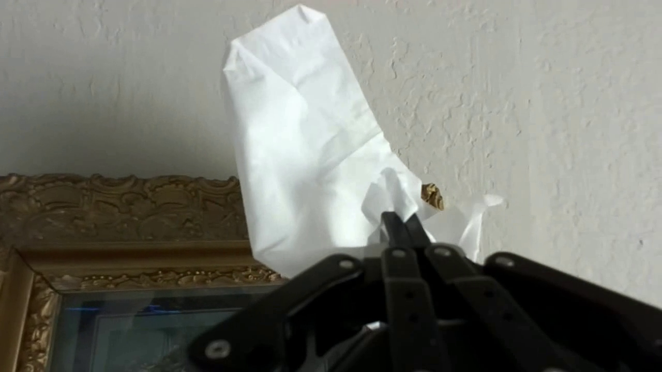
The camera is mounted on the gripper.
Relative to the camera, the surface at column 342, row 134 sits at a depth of 0.18 meters.
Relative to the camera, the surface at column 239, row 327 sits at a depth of 0.09 meters.
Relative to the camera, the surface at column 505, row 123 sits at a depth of 0.35 meters.
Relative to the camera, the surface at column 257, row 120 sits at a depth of 0.17 meters.
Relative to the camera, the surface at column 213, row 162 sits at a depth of 0.29 meters.
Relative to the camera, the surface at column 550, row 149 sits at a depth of 0.36 meters.
